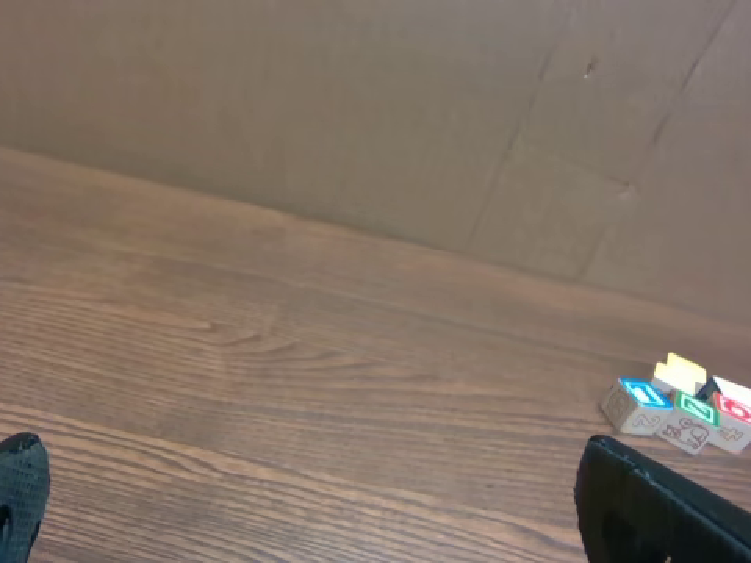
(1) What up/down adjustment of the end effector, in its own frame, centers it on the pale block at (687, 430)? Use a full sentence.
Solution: For the arm to point straight at the pale block at (687, 430), its up/down shift in the gripper frame is 19.9 centimeters down.
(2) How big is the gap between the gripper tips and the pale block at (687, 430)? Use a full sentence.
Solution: From the end effector fingertips to the pale block at (687, 430) it is 41.9 centimeters.
